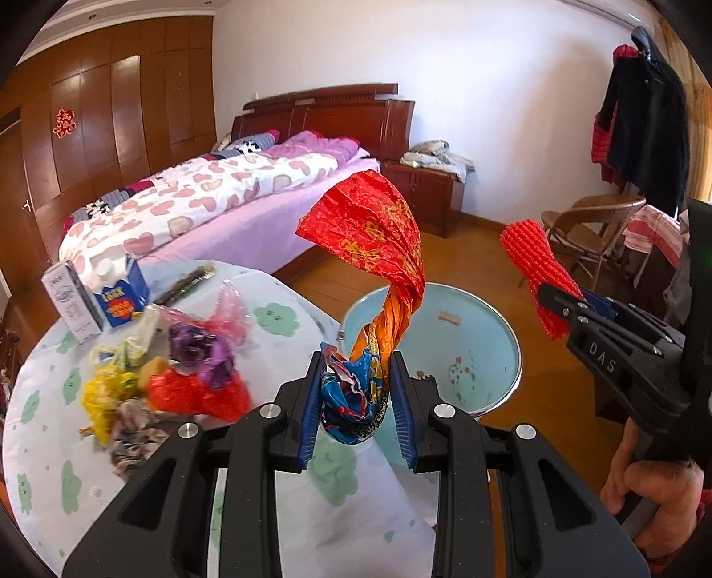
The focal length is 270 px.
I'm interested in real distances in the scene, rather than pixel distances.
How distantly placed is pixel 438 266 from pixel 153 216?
4.903 feet

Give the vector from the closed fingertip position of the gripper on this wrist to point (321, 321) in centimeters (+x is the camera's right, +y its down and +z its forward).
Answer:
(-6.0, 1.6, 34.3)

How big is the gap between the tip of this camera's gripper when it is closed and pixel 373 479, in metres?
0.138

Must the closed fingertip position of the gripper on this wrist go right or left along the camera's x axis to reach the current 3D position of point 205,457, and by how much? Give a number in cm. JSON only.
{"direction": "left", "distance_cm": 4.1}

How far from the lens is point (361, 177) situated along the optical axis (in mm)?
130

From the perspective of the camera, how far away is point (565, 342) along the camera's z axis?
1043 millimetres

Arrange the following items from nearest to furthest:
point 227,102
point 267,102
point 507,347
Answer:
point 507,347, point 267,102, point 227,102

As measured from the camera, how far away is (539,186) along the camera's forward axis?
161.2 centimetres

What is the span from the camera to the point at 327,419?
9.8 centimetres

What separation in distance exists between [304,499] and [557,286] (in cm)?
24.6

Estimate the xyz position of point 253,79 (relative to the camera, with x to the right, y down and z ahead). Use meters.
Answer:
(-1.179, -2.454, 2.293)

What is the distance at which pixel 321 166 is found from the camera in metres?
1.427

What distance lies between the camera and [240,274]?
1.257 ft

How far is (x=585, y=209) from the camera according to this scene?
854 millimetres

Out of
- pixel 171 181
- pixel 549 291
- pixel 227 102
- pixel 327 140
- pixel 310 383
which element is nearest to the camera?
pixel 310 383

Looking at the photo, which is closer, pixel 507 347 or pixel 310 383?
pixel 310 383

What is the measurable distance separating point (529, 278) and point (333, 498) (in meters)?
0.231

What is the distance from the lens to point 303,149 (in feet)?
5.475

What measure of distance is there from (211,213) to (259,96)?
241.9 cm

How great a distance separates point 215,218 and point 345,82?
1858 millimetres

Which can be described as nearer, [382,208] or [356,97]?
[382,208]

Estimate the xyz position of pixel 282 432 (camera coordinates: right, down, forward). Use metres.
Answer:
(-0.021, 0.040, 0.069)

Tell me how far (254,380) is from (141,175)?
3.534m

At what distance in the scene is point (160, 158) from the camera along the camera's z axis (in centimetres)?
245.6

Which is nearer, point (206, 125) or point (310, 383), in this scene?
point (310, 383)

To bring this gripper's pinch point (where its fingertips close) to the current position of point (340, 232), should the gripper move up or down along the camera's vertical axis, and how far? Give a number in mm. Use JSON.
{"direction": "up", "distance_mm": 61}

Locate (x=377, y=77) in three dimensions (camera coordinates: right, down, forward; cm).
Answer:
(17.3, -178.4, 175.5)
